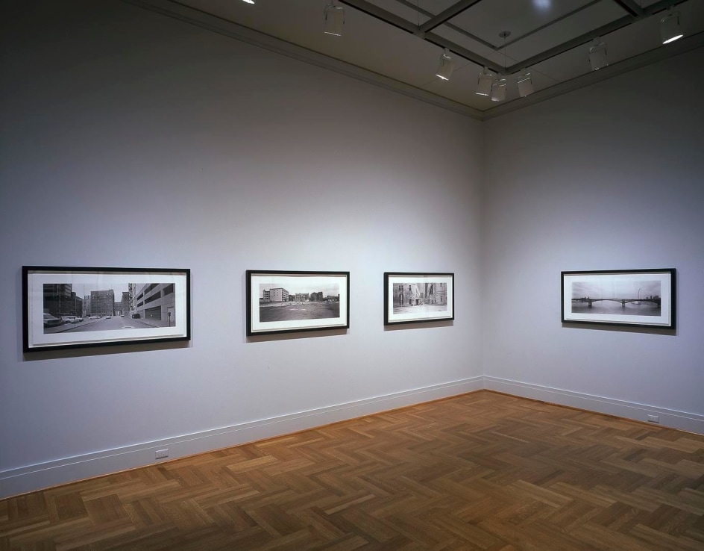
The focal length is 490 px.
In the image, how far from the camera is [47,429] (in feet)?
13.0

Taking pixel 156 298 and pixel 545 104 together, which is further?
pixel 545 104

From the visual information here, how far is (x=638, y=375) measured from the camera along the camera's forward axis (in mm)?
5777

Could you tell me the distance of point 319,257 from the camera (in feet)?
18.4

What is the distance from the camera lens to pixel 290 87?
5406mm

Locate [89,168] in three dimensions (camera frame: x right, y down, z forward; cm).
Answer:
(-227, -92, 419)

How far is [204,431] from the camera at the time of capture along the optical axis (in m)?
4.75

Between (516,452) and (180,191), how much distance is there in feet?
13.5

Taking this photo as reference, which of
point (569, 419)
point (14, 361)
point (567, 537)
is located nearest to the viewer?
point (567, 537)

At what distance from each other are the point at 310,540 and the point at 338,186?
384 centimetres

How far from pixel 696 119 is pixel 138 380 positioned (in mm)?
6365

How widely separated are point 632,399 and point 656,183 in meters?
2.57

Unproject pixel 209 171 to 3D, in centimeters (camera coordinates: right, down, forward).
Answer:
(-142, -104, 484)

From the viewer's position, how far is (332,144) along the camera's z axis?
5766 mm

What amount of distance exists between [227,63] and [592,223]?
15.7 ft

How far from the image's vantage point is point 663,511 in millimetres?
3535

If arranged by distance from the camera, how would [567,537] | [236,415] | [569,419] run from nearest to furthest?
[567,537] → [236,415] → [569,419]

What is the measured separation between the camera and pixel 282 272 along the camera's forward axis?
5.26 metres

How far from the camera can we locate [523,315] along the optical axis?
7004mm

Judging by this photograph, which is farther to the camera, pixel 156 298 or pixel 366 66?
pixel 366 66

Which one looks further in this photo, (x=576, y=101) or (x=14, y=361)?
(x=576, y=101)

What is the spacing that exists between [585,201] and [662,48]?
185 centimetres

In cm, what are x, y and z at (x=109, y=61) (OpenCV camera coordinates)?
(-214, -188, 427)
